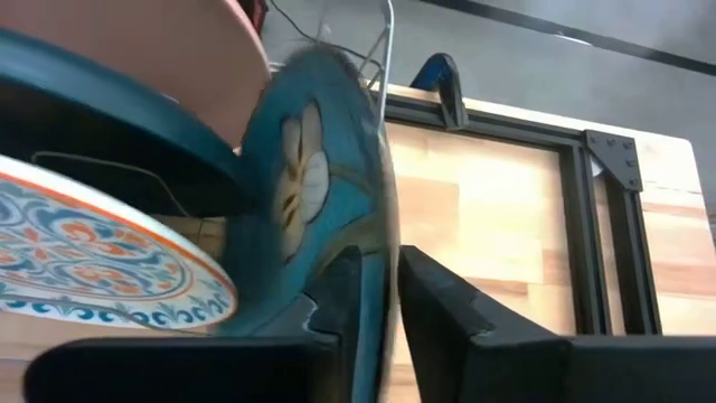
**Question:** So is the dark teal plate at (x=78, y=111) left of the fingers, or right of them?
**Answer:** left

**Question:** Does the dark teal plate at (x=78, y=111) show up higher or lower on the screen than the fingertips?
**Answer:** higher

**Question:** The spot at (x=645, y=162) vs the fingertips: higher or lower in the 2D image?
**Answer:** higher

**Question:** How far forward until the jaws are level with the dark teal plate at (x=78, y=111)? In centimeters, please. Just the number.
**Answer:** 2.8

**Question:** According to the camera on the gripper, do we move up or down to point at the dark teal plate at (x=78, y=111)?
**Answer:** up

